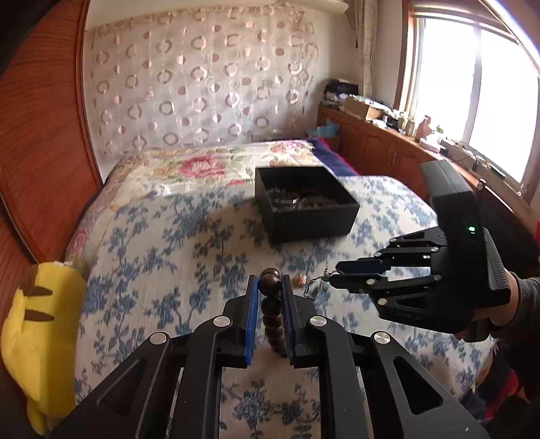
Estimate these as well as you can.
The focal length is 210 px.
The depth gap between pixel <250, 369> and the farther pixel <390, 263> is 25 millimeters.
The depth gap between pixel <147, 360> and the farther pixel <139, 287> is 160 millimeters.
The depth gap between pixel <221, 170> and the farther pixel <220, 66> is 371 millimeters.
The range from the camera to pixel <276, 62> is 1548 millimeters.
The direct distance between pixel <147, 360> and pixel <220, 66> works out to 2127 millimeters.
